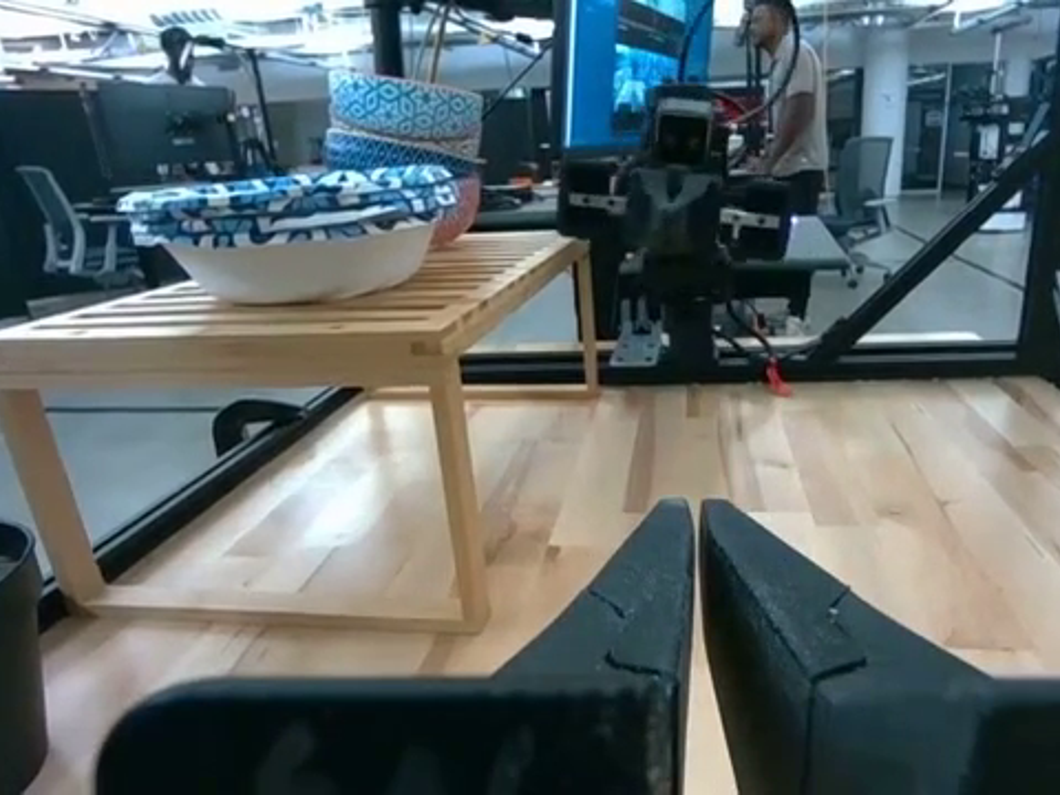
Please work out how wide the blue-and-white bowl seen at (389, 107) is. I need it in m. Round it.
Around 0.04 meters, I'd say.

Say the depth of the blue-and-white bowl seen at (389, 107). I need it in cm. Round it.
It's 50 centimeters away.

